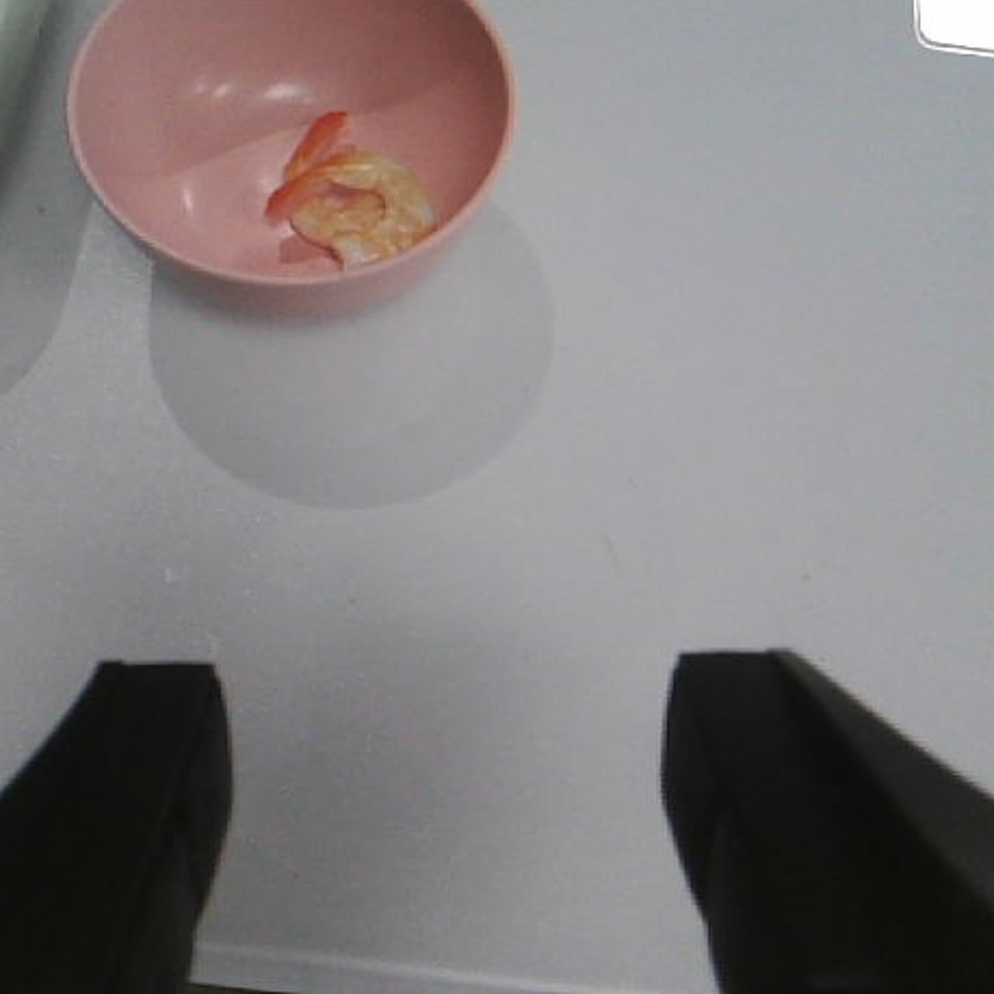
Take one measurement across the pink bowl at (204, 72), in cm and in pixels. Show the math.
True span ≈ 12.9 cm
Opposite edges: (70, 133), (512, 133)
Apparent span = 512 - 70 = 442 px
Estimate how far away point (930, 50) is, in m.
0.42
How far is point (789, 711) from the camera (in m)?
0.10
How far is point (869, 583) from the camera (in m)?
0.33
